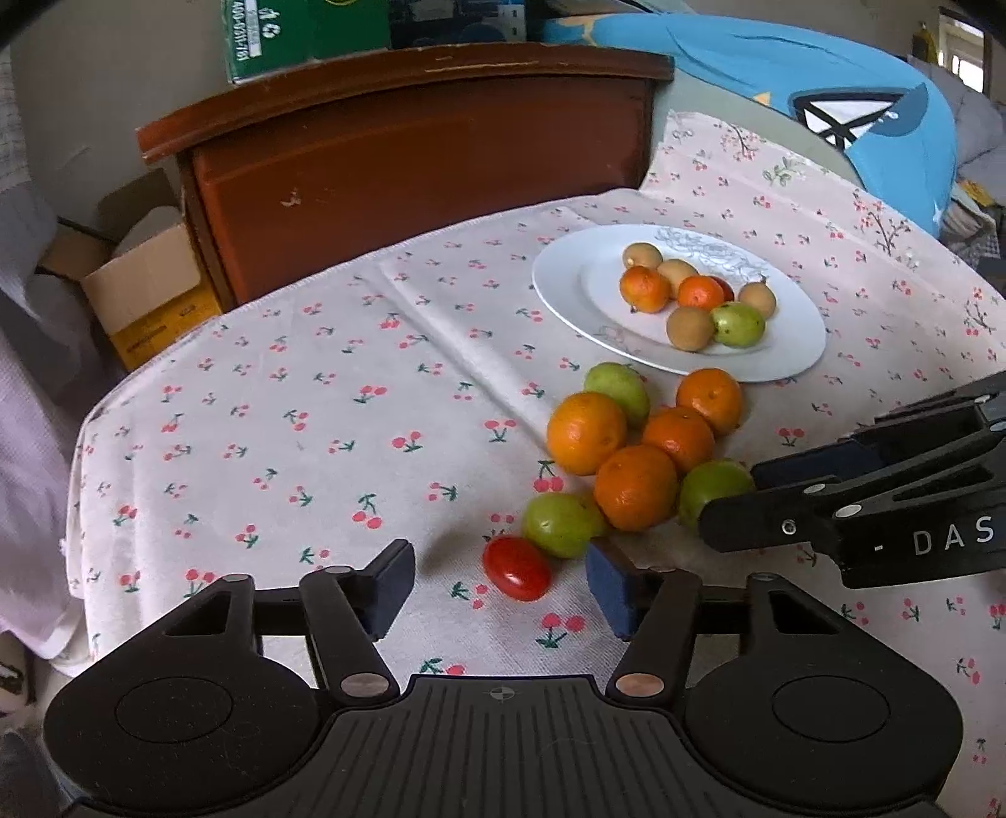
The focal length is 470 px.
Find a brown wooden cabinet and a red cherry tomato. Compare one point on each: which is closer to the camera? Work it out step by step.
Brown wooden cabinet: at (409, 164), depth ≈ 32.3 cm
Red cherry tomato: at (516, 568), depth ≈ 15.7 cm
Comparison: 15.7 < 32.3
Answer: red cherry tomato
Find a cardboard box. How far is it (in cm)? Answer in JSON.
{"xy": [145, 295], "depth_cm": 34.7}
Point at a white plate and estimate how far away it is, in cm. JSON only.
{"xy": [785, 365], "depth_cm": 23.3}
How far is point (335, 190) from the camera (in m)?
0.304
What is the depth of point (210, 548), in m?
0.175
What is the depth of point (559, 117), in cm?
36.0
